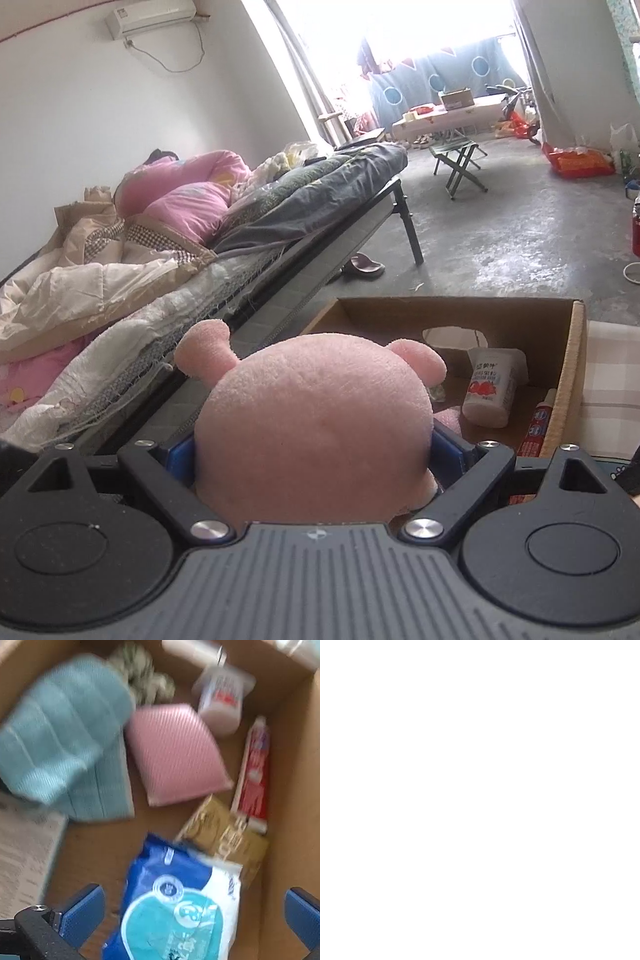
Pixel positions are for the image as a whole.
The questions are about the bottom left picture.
### Measure the pink sponge at pixel (175,750) to the gold packet at pixel (225,835), straight line. Use a full sentence.
The vector from the pink sponge at pixel (175,750) to the gold packet at pixel (225,835) has a length of 8.8cm.

### Please tell me whether the teal towel at pixel (59,746) or the toothpaste tube at pixel (254,772) is farther from the camera. Use a full sentence.
Checking the teal towel at pixel (59,746) against the toothpaste tube at pixel (254,772), the farther from the camera turns out to be the toothpaste tube.

### distance from camera to the paper booklet at pixel (1,848)? Use a full sentence.
The photo places the paper booklet at pixel (1,848) at a depth of 21.0cm.

### what depth is the gold packet at pixel (225,835) at
Use a full sentence.
The camera sees the gold packet at pixel (225,835) at a depth of 27.7cm.

### Could you figure out which of the white bottle at pixel (220,696) and the spot at pixel (234,863) is farther away? Use a full sentence.
Of the pair the white bottle at pixel (220,696) and the spot at pixel (234,863), the one farther out is the white bottle at pixel (220,696).

### Which one's further back, the pink sponge at pixel (175,750) or the spot at pixel (1,860)? Use a full sentence.
Of the pink sponge at pixel (175,750) and the spot at pixel (1,860), the more remote from the camera is the pink sponge at pixel (175,750).

